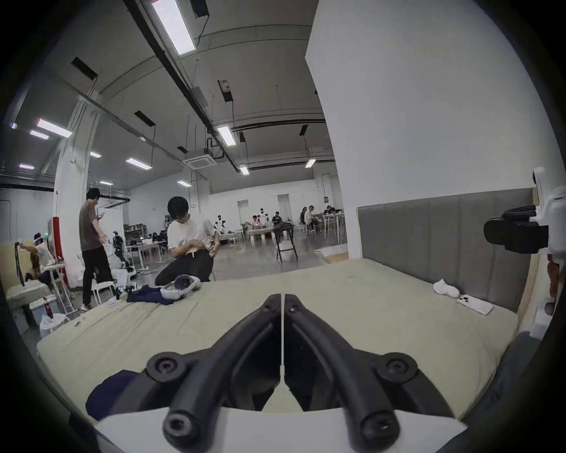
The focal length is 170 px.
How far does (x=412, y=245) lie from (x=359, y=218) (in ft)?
1.705

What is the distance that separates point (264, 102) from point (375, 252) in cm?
621.1

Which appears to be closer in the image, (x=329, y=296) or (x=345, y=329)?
(x=345, y=329)

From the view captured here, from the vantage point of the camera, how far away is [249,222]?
7.684 metres

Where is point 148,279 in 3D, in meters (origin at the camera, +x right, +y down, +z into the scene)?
(-3.007, 1.161, 2.849)

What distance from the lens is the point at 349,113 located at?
110.7cm

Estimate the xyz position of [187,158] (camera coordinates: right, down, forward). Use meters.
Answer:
(-3.260, -2.341, 4.786)

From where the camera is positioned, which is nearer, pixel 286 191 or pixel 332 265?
pixel 332 265

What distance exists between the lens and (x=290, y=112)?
5.390 metres

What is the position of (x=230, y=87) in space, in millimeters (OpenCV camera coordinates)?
(-1685, -4494, 3977)

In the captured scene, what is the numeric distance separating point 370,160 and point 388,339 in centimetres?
109.2

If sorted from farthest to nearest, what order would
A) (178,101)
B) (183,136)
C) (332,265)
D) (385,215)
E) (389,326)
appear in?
(183,136) > (178,101) > (332,265) > (385,215) > (389,326)

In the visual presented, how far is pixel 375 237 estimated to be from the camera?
3.205 ft

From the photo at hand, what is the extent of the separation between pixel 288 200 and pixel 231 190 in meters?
2.790

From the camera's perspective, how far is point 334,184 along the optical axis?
8.047 metres

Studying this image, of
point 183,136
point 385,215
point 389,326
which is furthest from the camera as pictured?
point 183,136

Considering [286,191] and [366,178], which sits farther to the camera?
[286,191]

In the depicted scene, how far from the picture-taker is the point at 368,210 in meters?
1.019

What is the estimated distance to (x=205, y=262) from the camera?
1373 millimetres

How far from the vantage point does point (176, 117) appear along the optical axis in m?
4.523

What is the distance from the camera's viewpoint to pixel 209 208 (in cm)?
750.0

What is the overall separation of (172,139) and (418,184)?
816.8 centimetres

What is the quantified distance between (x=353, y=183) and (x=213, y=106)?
5964 mm
